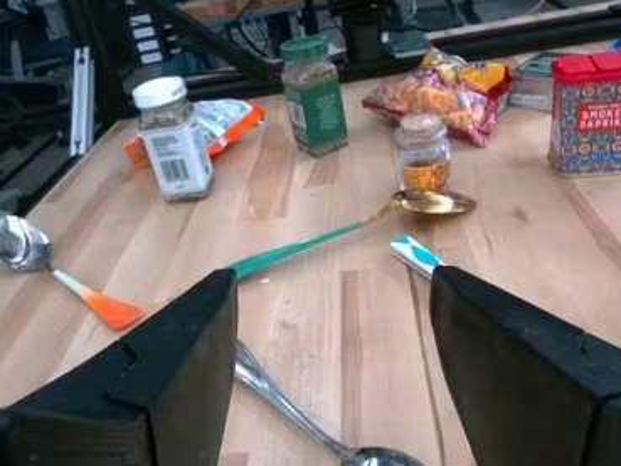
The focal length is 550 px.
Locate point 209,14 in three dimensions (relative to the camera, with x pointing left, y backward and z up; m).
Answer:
(0.313, -1.648, 0.676)

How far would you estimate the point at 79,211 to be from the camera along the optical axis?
523 mm

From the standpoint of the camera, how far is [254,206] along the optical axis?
1.546ft

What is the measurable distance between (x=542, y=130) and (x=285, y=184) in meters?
0.238

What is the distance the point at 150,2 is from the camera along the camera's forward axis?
67.8 centimetres

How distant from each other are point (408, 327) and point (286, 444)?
9.7 cm

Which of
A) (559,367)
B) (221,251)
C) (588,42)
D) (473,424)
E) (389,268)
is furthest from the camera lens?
(588,42)

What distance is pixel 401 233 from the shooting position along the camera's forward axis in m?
0.398

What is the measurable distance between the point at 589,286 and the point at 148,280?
0.956 ft

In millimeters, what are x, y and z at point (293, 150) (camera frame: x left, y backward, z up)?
(18, -555, 84)

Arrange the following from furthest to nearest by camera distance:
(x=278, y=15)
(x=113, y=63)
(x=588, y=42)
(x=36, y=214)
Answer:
(x=278, y=15), (x=113, y=63), (x=588, y=42), (x=36, y=214)

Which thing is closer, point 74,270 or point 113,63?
point 74,270

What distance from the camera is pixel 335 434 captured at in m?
0.266

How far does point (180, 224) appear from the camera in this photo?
0.465 metres

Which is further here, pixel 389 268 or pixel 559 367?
pixel 389 268

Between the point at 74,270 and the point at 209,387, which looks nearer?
the point at 209,387

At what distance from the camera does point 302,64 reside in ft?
1.581

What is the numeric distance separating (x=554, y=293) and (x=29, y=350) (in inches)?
12.97

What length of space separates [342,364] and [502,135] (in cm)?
30.1

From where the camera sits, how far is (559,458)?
7.3 centimetres

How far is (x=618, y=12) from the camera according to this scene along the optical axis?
703mm

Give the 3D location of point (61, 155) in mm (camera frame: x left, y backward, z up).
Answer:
(319, -685, 99)

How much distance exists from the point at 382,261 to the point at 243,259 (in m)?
0.098
